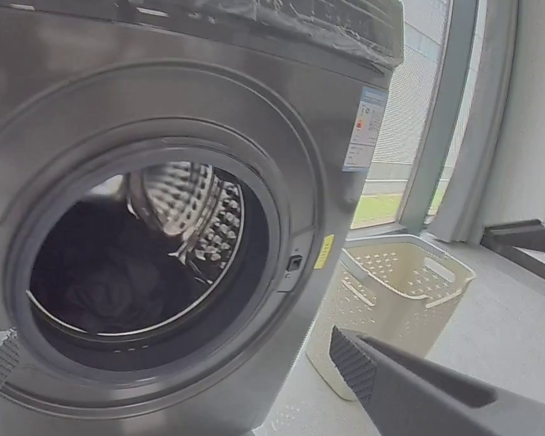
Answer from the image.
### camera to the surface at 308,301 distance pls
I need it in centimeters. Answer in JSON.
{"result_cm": 53.3}

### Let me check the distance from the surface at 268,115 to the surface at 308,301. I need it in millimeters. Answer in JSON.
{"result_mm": 315}

